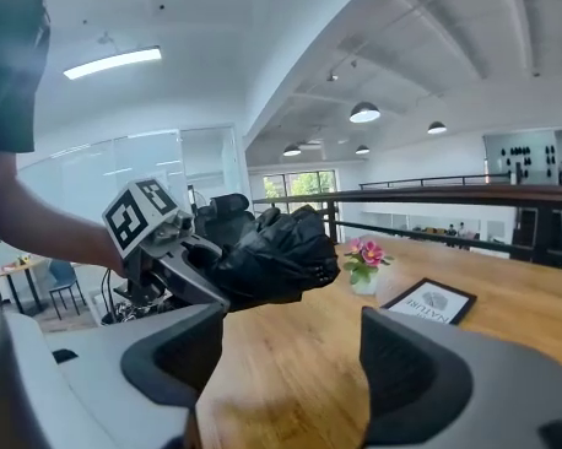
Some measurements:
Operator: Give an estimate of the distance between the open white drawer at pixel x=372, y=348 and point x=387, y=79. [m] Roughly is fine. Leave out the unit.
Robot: not in the image
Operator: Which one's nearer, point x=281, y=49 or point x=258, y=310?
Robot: point x=258, y=310
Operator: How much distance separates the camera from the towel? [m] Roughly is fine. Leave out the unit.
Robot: can't see any towel
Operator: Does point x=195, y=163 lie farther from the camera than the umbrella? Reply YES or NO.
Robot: YES
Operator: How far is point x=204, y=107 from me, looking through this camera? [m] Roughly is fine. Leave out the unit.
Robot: 2.7
